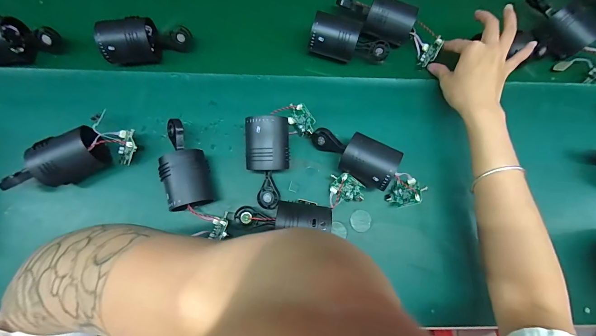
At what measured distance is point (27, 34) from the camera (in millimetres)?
405

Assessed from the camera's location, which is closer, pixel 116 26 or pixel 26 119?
pixel 116 26

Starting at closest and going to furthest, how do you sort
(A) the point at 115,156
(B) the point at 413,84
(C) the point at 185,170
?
(C) the point at 185,170
(A) the point at 115,156
(B) the point at 413,84

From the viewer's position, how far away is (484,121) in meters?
0.34

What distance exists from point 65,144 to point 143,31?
17.5cm

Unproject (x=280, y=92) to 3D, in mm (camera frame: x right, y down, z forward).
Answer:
(-26, -114, 417)

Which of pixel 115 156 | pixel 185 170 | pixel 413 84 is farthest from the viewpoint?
pixel 413 84

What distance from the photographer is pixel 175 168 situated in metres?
0.33

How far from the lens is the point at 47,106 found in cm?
41.3

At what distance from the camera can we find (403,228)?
15.09 inches

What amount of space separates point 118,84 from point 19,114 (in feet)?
0.57

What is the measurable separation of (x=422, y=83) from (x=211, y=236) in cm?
36.4

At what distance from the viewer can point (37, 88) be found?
0.40m

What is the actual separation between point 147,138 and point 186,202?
12.9 centimetres

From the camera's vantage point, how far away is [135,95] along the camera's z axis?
1.274 ft

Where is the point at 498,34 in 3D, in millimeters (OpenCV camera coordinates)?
(261, -173, 361)

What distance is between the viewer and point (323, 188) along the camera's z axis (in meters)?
0.38

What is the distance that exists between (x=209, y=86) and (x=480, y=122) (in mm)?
366

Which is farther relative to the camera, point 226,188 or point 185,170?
point 226,188

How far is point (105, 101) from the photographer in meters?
0.40

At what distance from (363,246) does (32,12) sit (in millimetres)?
704

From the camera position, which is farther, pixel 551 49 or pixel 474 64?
pixel 551 49

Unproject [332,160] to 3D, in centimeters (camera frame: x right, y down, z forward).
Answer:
(4.9, -1.0, 38.9)
